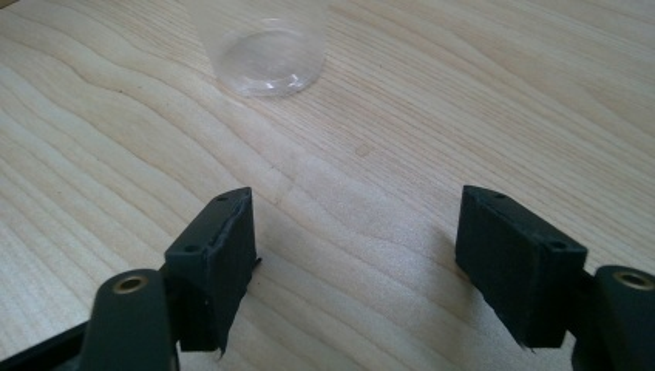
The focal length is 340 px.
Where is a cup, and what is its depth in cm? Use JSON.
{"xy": [263, 34], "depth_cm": 12.3}
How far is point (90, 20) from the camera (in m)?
0.17
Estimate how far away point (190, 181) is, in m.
0.12
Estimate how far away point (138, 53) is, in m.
0.16
